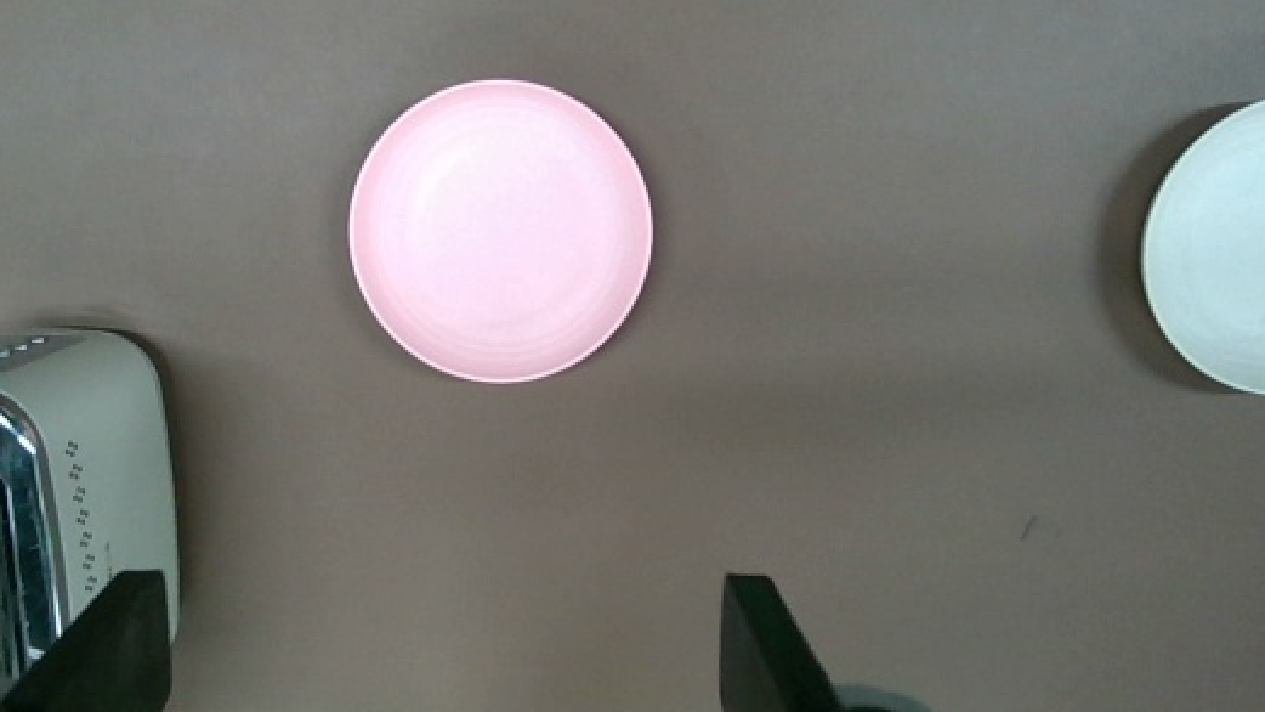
The true width of the pink plate is 20.0 cm.
The photo places the pink plate at a depth of 64.1 cm.
